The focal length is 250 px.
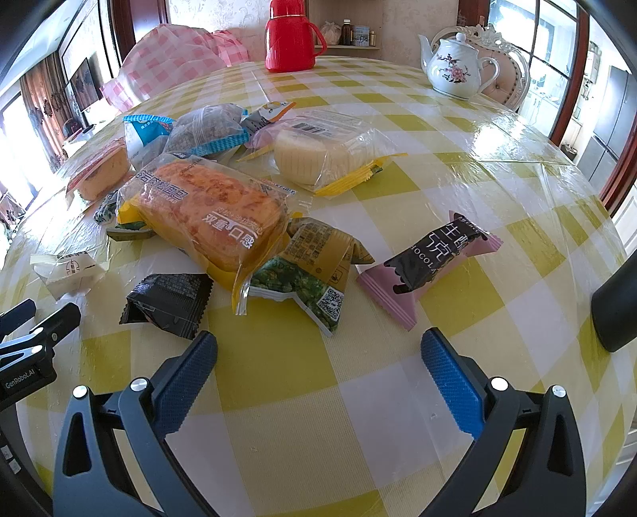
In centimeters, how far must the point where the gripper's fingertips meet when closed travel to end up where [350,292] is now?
2.6

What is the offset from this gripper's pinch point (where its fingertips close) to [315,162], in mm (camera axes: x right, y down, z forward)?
(-4, -104, 24)

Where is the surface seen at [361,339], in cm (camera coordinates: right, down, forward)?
(2.1, 3.7, 11.7)

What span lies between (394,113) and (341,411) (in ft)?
1.18

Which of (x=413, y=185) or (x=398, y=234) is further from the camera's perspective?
(x=413, y=185)

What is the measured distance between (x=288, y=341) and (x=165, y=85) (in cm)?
129.2

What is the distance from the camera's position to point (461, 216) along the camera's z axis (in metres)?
0.12

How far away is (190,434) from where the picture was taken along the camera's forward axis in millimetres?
86

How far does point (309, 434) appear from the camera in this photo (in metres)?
0.09

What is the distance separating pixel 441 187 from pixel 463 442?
7.54 inches

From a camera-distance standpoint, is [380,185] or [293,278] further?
[380,185]

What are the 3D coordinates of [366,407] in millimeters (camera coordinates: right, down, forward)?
(22, 66, 97)

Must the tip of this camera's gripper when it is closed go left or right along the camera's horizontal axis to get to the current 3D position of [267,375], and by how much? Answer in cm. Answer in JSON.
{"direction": "left", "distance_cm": 2.6}

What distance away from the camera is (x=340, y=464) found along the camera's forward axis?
0.08 metres

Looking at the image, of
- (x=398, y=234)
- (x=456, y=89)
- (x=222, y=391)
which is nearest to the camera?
(x=222, y=391)

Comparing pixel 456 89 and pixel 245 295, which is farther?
pixel 456 89

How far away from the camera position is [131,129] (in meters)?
0.15

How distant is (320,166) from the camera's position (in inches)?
6.03

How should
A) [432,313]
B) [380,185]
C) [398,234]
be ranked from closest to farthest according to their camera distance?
1. [432,313]
2. [398,234]
3. [380,185]

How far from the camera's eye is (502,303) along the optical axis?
0.12 metres

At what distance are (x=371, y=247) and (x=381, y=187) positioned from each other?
0.213ft

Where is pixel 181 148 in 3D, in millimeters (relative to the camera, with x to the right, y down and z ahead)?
(-119, -99, 169)

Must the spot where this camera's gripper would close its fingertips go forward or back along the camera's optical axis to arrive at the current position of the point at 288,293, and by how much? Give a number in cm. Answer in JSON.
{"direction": "back", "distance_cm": 1.9}

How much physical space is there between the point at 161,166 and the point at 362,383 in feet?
0.65

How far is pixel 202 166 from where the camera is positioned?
0.15 meters

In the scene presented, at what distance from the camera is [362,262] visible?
0.13 m

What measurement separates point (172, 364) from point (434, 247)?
127mm
